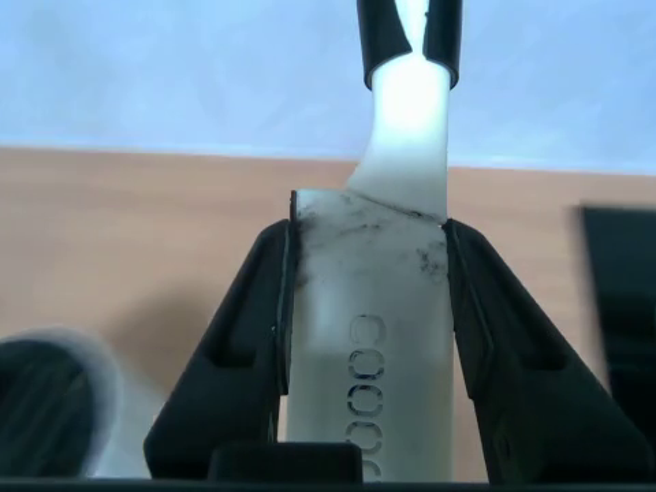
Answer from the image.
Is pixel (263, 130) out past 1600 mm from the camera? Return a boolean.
False

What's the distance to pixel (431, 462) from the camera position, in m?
About 0.11 m

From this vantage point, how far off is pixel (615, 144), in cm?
About 58 cm

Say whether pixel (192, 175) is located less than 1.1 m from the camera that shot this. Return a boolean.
True

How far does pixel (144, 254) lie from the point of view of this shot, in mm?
About 606 mm

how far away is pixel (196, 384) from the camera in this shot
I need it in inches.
About 3 in

